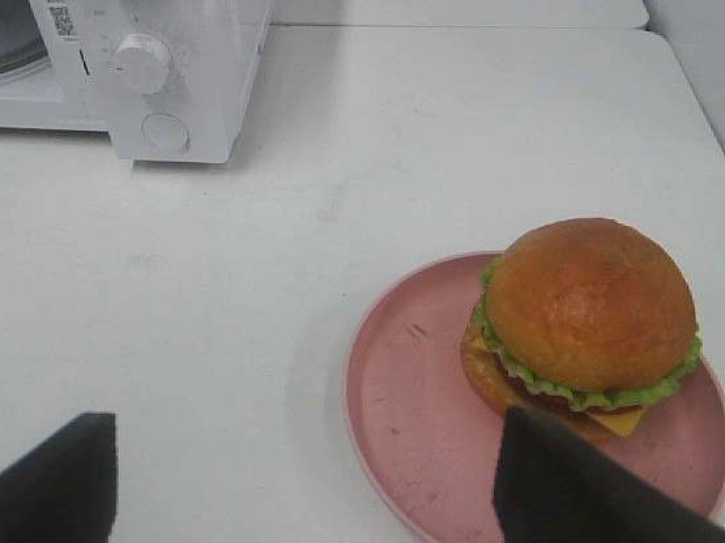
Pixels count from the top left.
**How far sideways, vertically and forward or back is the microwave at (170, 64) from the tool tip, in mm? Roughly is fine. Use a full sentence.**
Measured from the fingertips in the gripper frame, the microwave at (170, 64) lies 86 mm to the left, 55 mm up and 374 mm forward.

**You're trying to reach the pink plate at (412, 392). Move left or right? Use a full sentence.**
Aligning the TCP with the pink plate at (412, 392) requires a shift to the right.

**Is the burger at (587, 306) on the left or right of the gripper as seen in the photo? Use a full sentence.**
The side of the gripper that the burger at (587, 306) is on is the right.

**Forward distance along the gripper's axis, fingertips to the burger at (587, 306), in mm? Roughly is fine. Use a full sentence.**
Measured along the approach axis, the fingertips are short of the burger at (587, 306) by 188 mm.

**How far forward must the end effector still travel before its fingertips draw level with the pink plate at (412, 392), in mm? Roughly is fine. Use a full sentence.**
Moving straight along its axis, the tool tip reaches the level of the pink plate at (412, 392) after 249 mm.

